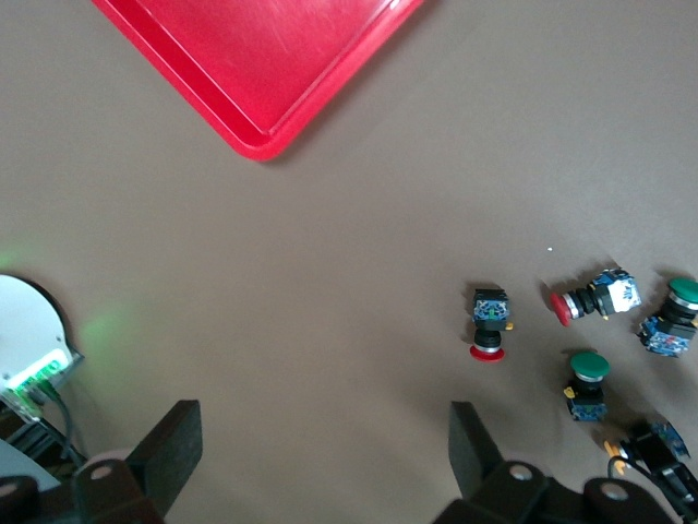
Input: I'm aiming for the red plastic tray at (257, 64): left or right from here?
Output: Left.
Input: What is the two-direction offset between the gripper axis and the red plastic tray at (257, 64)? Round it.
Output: Left by 9 centimeters / up by 24 centimeters.
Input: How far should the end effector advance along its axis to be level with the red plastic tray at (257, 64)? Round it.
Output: Around 28 centimeters.
